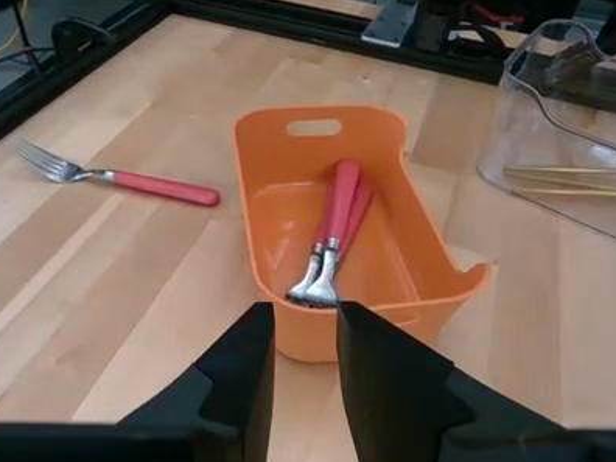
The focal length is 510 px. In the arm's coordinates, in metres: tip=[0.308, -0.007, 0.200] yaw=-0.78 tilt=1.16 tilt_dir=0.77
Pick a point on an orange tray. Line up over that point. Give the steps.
Orange tray: at (353, 252)
Spot straight below the gripper: below the picture
Error right in the picture ≈ 0.080 m
Error up in the picture ≈ 0.220 m
Picture right, in the arm's axes = (cos(yaw), sin(yaw)) = (cos(-0.78), sin(-0.78)) = (0.711, -0.703)
Picture up, in the arm's axes = (-sin(yaw), cos(yaw)) = (0.703, 0.711)
Move = error right × picture right + error up × picture up = 0.080 × (0.711, -0.703) + 0.220 × (0.703, 0.711) = (0.212, 0.100) m
Target = tip + move = (0.308, -0.007) + (0.212, 0.100) = (0.520, 0.093) m
Distance to move = √(0.212² + 0.100²) = 0.234 m
Already lined up (within 0.02 m)? 0.234 ≥ 0.02, so no
